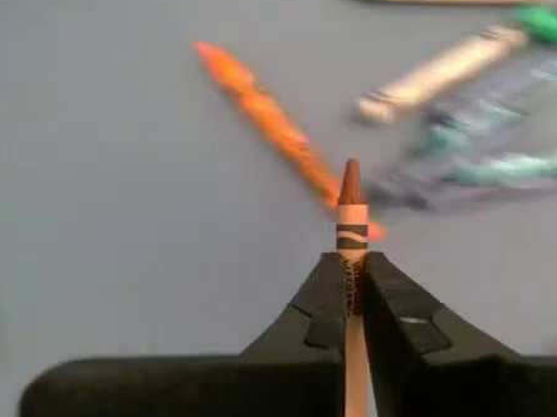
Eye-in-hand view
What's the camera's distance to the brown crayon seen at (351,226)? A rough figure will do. 10 centimetres.
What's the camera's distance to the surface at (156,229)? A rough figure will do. 15 centimetres.
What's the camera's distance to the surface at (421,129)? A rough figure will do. 16 centimetres.
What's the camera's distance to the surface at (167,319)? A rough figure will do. 15 centimetres.
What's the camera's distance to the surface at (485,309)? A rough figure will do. 18 centimetres.
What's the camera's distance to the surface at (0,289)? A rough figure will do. 14 centimetres.
